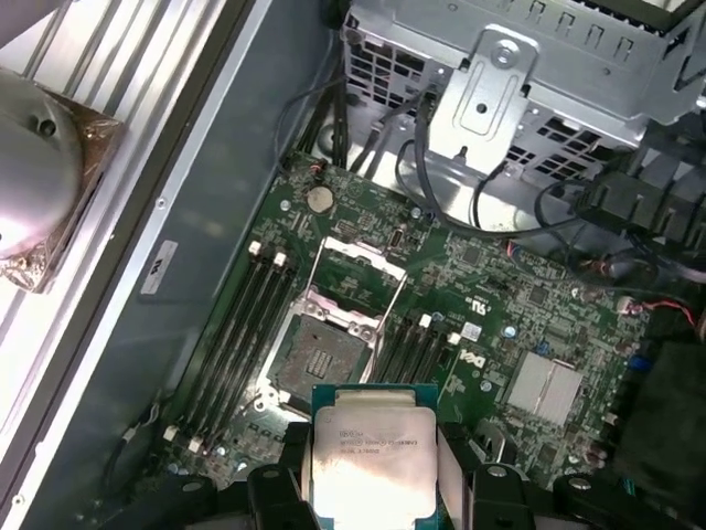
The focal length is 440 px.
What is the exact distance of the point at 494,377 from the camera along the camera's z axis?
0.327m

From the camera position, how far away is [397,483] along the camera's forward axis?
151mm

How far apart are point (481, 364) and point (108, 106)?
37.5 cm

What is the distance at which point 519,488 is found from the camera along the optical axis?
103 mm

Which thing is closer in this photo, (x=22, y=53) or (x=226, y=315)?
(x=226, y=315)

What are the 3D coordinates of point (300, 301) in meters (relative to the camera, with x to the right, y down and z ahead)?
(-0.037, 0.024, 0.331)

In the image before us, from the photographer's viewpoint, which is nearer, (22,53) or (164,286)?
(164,286)

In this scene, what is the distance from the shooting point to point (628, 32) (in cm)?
26.1

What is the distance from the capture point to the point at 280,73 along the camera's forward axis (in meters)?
0.262

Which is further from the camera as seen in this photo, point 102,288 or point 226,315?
point 226,315

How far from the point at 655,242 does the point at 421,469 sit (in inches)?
8.64

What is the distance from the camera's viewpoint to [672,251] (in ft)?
0.876

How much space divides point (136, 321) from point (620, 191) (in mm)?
285

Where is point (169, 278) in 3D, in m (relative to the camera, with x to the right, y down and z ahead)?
(-0.101, 0.005, 0.243)

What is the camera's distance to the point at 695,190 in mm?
259

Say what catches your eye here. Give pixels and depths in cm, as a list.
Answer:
- cpu (370, 453): 15.1 cm

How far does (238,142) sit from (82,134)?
203 millimetres

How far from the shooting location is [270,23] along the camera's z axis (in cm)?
20.9
